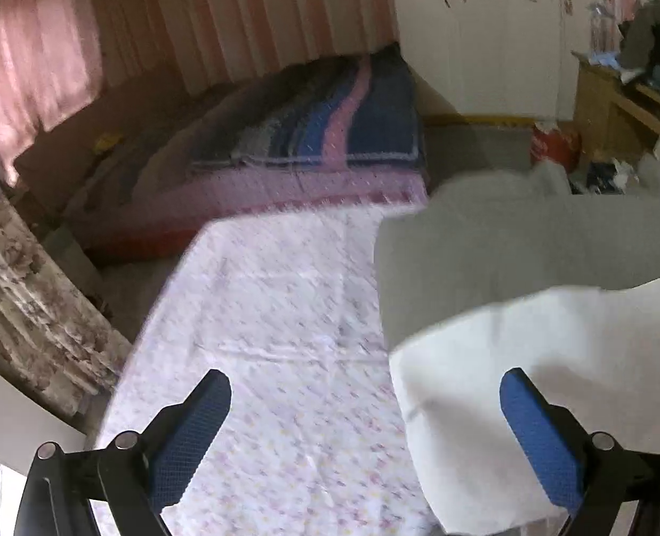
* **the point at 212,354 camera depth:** 10.8 inches.
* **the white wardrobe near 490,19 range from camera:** 61.1 inches.
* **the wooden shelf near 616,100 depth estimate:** 37.2 inches.
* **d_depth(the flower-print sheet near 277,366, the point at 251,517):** 3.3 inches.
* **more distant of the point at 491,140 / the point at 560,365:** The point at 491,140.
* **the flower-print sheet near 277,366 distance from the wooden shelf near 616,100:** 69.6 inches.
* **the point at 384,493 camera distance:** 6.5 inches.
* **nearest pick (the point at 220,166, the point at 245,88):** The point at 220,166.
